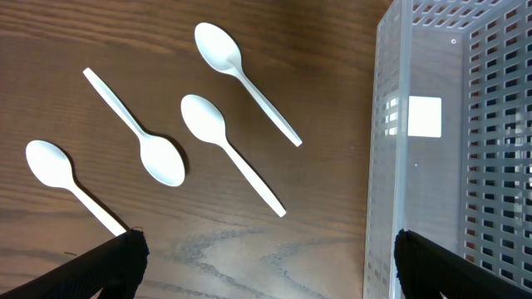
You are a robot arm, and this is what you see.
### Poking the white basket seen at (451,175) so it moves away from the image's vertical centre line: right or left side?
left

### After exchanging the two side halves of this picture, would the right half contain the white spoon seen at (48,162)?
yes

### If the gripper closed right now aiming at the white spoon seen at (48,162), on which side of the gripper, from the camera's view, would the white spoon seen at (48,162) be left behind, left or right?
left

